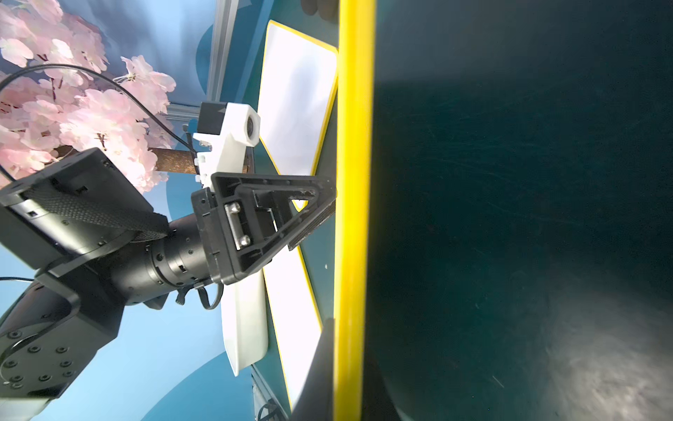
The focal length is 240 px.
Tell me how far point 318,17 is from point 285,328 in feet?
1.46

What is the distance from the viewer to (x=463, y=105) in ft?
0.48

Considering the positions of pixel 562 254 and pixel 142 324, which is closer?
pixel 562 254

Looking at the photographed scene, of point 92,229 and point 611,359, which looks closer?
point 611,359

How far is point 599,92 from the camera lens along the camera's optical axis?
0.322 feet

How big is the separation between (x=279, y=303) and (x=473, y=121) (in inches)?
16.33

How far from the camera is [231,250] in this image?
14.8 cm

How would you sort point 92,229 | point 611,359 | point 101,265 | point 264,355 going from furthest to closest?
point 264,355, point 101,265, point 92,229, point 611,359

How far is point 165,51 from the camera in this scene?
548 millimetres

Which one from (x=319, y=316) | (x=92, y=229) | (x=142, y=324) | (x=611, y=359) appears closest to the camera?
(x=611, y=359)

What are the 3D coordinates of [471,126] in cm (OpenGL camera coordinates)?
(8.1, 4.1, -14.1)

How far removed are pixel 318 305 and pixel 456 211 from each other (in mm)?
226

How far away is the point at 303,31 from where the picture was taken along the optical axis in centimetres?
32.5

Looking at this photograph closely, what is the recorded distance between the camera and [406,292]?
0.610ft

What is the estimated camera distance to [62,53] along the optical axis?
363 mm

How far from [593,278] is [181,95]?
86.9 cm

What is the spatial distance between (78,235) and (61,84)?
443mm

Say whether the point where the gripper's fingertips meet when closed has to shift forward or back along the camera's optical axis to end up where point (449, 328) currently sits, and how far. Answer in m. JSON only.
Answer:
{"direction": "forward", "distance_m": 0.061}

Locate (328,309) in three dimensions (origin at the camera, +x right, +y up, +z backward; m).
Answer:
(-0.009, -0.125, -0.288)

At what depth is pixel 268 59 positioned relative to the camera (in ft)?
1.45

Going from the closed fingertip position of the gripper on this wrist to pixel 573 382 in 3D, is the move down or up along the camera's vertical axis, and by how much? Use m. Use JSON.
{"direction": "down", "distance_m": 0.027}

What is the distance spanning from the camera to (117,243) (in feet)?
0.59

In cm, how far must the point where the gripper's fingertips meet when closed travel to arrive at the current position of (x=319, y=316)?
23.5

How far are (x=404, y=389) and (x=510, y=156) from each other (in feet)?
0.59

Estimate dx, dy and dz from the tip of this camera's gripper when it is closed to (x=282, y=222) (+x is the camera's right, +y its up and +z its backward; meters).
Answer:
(-0.041, 0.035, -0.081)

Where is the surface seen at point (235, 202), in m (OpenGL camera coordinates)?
(-0.066, -0.001, -0.154)

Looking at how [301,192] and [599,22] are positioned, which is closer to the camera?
[599,22]
